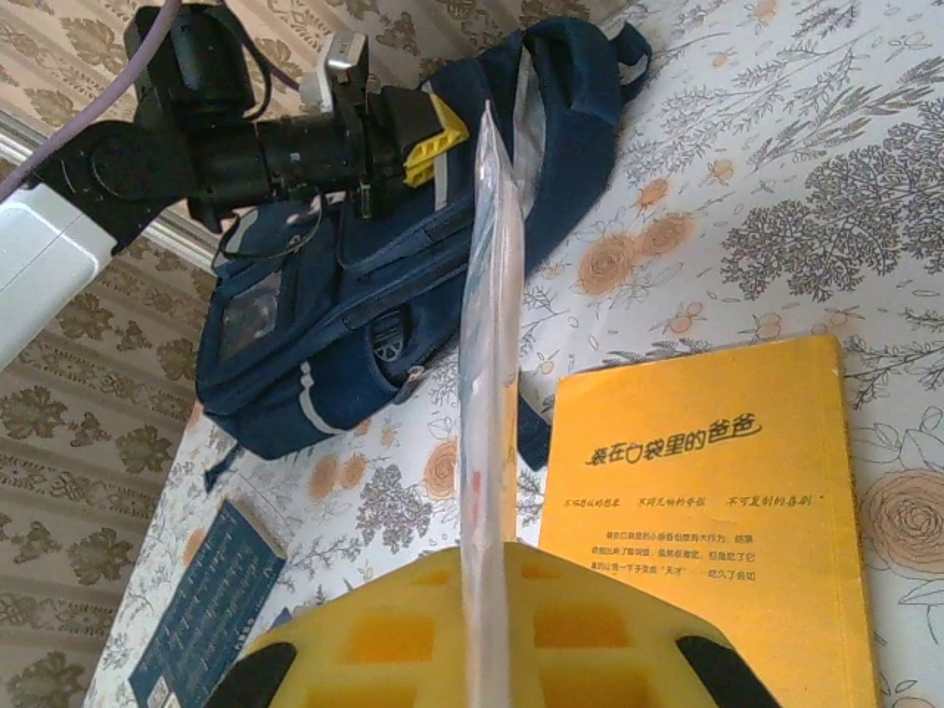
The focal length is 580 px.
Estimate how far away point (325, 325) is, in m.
0.445
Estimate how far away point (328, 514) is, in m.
0.460
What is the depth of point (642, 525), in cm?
26.5
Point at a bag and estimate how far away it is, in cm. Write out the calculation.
Position in the image: (322, 335)
Opposite edges: (215, 420), (601, 30)
Size in pixels = √((601 - 215)² + (420 - 30)²) = 549 px
Real size ≈ 44.9 cm
Depth = focal length · real size / size in pixels = 580 · 44.9 / 549 = 47.4 cm
